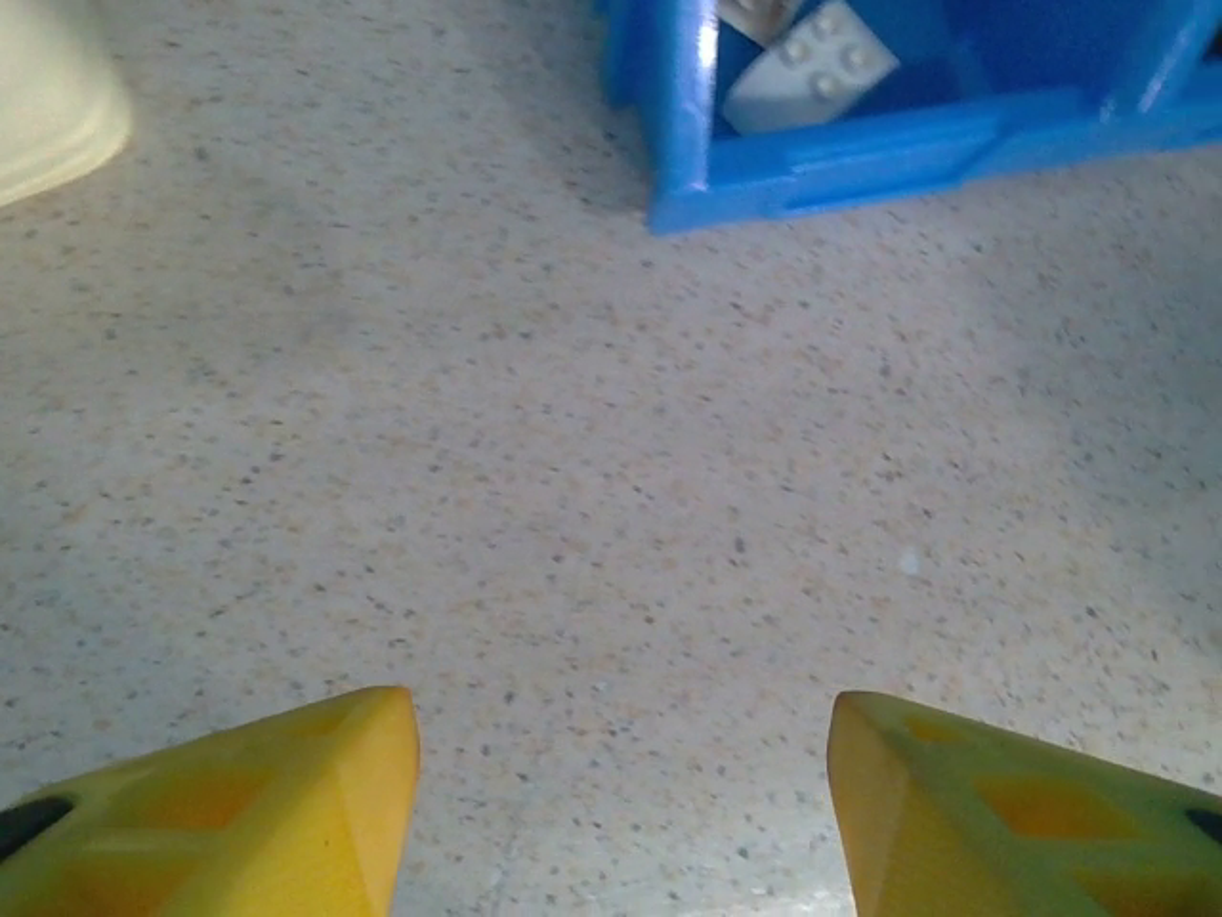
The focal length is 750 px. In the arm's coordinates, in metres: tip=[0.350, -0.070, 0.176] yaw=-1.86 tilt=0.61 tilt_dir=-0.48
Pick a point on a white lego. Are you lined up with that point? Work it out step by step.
White lego: at (829, 62)
Spot straight below the gripper: (562, 617)
Gap right in the image ≈ 0.091 m
Gap up in the image ≈ 0.192 m
Image right, in the arm's axes = (cos(yaw), sin(yaw)) = (cos(-1.86), sin(-1.86)) = (-0.285, -0.958)
Image up, in the arm's axes = (-sin(yaw), cos(yaw)) = (0.958, -0.285)
Move = gap right × image right + gap up × image up = 0.091 × (-0.285, -0.958) + 0.192 × (0.958, -0.285) = (0.158, -0.142) m
New position = tip + move = (0.350, -0.070) + (0.158, -0.142) = (0.508, -0.212) m
Distance to move = √(0.158² + (-0.142)²) = 0.212 m
Lined up (within 0.02 m)? 0.212 ≥ 0.02, so no
